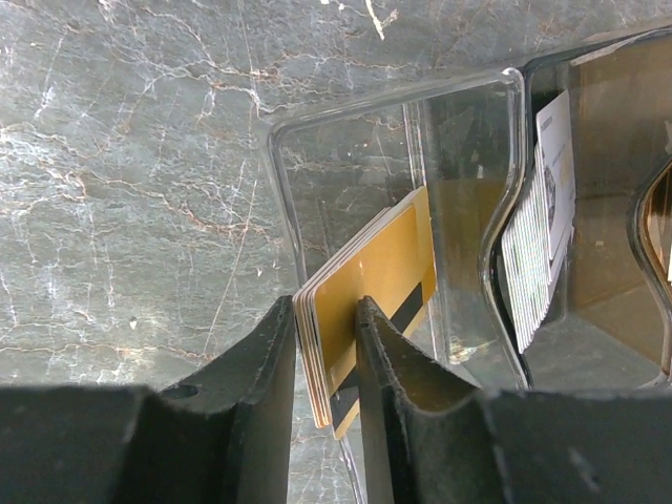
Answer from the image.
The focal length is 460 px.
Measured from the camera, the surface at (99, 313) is 0.184 metres away.
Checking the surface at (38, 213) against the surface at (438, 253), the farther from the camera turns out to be the surface at (438, 253).
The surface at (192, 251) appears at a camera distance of 0.188 metres.
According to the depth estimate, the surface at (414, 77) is 0.194 metres from the camera.
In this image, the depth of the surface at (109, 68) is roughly 0.158 metres.
